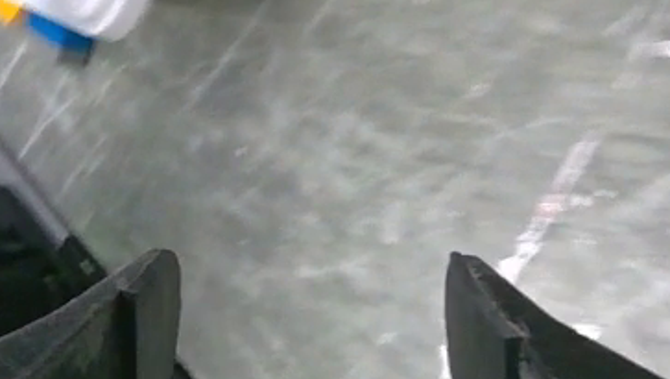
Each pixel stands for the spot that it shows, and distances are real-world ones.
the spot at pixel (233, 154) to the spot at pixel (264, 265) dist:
57mm
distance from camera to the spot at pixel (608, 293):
277mm
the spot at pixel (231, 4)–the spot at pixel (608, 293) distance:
229mm
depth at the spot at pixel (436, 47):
321mm
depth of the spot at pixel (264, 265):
386mm
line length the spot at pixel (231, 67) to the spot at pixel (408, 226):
130mm
